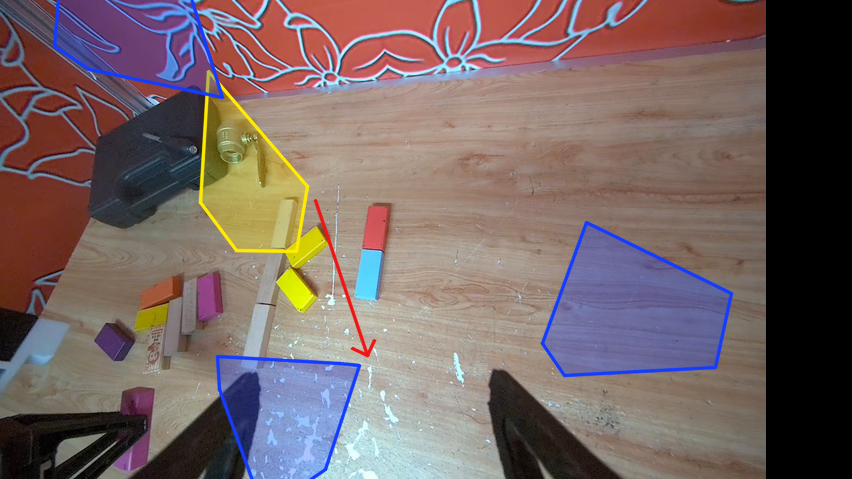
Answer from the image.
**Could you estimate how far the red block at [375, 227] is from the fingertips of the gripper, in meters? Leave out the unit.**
0.288

